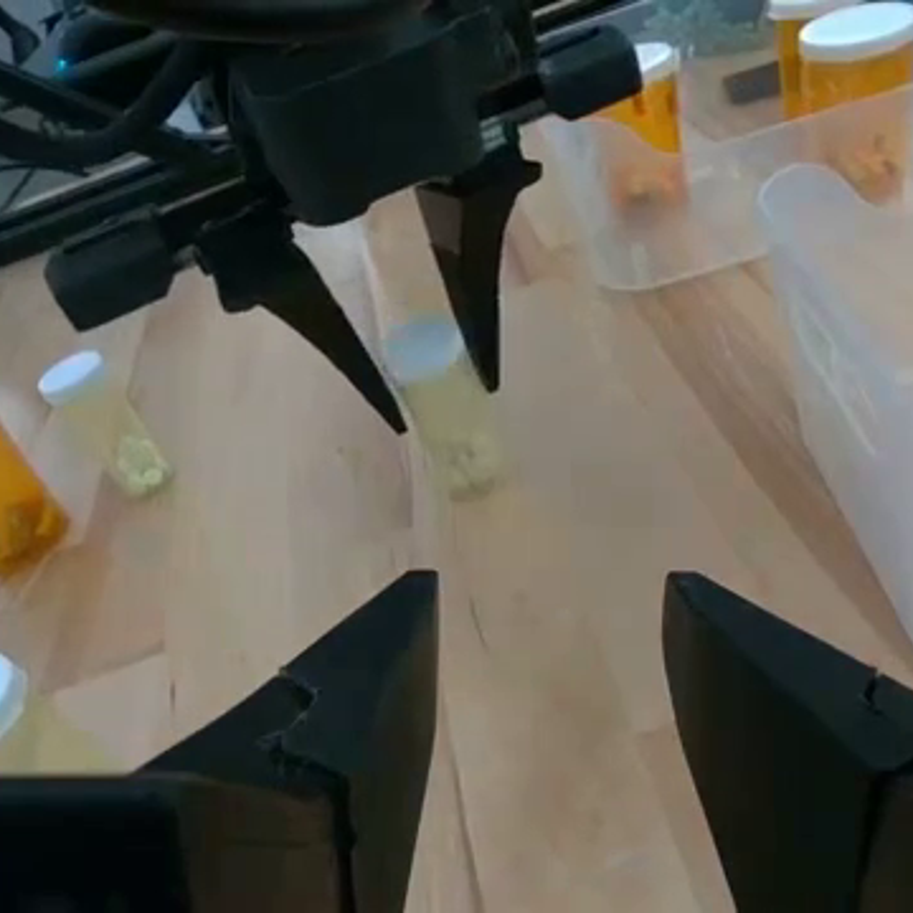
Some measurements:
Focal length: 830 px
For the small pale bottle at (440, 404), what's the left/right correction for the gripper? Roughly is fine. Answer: 25 mm left
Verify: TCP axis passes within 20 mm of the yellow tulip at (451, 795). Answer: No yellow tulip visible
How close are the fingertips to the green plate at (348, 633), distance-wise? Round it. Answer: Can't see any green plate
